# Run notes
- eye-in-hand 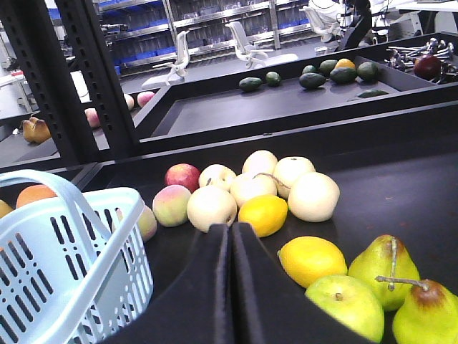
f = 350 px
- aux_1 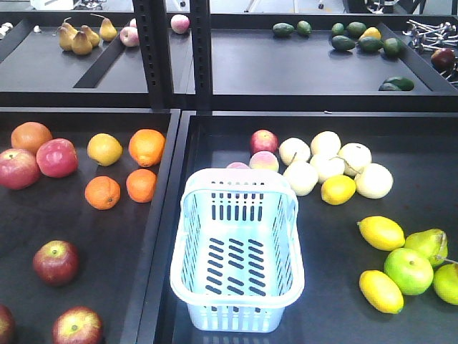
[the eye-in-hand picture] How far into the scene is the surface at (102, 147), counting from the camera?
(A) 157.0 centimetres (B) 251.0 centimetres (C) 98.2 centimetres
(C) 98.2 centimetres

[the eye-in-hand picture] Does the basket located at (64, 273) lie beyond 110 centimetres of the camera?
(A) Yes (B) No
(B) No

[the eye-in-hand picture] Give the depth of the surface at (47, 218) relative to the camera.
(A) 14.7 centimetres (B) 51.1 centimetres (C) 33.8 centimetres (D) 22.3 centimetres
(B) 51.1 centimetres

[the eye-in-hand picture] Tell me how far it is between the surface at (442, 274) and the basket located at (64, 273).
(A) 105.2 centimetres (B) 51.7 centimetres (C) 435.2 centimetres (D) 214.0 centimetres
(B) 51.7 centimetres

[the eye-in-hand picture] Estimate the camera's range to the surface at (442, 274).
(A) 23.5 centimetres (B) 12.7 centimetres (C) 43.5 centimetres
(C) 43.5 centimetres

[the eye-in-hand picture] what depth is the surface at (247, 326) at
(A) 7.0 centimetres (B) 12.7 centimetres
(A) 7.0 centimetres

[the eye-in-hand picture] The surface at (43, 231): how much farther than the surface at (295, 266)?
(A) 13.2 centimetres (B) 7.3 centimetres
(B) 7.3 centimetres

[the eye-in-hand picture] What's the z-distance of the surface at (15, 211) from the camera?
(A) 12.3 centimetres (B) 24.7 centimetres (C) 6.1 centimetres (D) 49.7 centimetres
(D) 49.7 centimetres

